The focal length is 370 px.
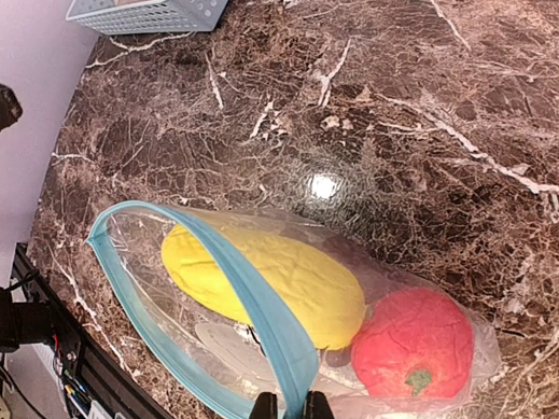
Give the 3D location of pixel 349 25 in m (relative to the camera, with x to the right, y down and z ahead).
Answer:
(0.063, -0.170, 0.308)

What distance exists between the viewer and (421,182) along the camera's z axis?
0.26 m

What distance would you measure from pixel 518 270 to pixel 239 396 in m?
0.20

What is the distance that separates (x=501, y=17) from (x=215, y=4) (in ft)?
0.97

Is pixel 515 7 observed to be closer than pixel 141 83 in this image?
Yes

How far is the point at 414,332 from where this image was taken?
148mm

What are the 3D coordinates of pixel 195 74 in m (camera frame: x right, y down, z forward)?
(-0.096, -0.153, 0.395)

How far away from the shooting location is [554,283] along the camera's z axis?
0.20 metres

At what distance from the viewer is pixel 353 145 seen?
0.29m

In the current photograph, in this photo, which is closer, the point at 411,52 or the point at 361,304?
the point at 361,304

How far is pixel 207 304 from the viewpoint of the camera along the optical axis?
0.594 feet

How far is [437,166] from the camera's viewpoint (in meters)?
0.25

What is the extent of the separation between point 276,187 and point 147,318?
6.78 inches

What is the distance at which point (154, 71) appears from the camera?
437 millimetres

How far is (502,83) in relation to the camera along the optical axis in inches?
9.23

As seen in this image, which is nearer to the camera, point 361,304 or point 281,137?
point 361,304

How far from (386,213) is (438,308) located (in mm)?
120
